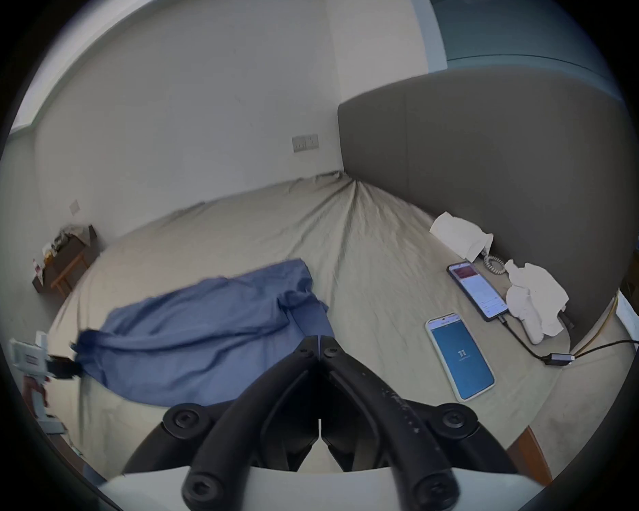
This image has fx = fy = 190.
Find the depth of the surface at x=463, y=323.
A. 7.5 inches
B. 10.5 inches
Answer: B
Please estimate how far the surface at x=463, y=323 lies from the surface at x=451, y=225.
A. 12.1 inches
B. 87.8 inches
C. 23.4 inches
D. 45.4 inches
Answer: A
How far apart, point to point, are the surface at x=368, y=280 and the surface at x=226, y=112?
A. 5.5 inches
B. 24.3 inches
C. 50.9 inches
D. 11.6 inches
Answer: C
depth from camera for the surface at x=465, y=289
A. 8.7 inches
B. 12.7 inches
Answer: B
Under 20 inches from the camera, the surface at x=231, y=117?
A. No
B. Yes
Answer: A
